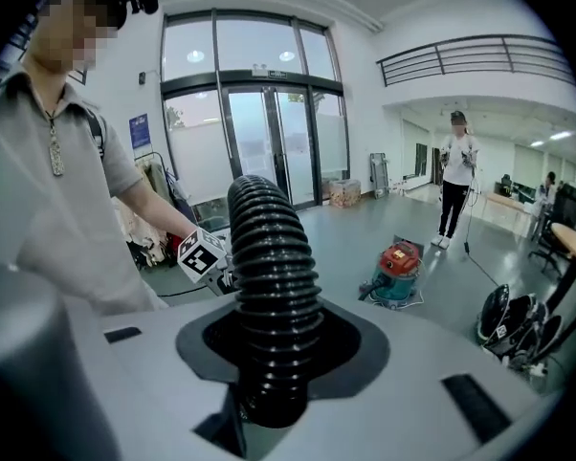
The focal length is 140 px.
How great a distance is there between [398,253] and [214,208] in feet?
8.804

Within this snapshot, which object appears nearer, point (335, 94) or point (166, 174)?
point (166, 174)

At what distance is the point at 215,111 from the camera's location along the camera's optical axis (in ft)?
5.915

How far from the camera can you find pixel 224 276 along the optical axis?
1.088 feet

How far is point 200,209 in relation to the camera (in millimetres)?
2339

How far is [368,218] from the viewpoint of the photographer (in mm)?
2436

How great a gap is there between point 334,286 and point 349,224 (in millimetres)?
1378

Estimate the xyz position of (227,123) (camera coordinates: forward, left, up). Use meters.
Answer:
(1.949, 1.013, 1.782)

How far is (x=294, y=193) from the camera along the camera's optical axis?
296.4cm

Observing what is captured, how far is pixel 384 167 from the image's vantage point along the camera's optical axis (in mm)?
3281

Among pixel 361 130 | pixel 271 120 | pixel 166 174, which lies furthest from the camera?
pixel 361 130

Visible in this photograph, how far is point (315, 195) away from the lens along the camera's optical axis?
3215 mm

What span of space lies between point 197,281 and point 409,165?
21.223 ft

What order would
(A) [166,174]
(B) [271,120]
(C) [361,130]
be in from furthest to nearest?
(C) [361,130] → (B) [271,120] → (A) [166,174]

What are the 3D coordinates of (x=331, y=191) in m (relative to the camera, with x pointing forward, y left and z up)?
(3.161, -0.998, 0.880)

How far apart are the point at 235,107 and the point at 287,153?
127.4 cm

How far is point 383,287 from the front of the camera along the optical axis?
929 millimetres

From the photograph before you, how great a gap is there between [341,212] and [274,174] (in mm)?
1535

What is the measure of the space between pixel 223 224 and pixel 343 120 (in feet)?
11.785

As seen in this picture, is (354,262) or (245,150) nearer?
(354,262)

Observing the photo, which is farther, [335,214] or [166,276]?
[335,214]

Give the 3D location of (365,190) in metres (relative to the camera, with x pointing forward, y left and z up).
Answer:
(3.484, -2.069, 1.030)

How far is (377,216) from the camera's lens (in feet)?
8.115
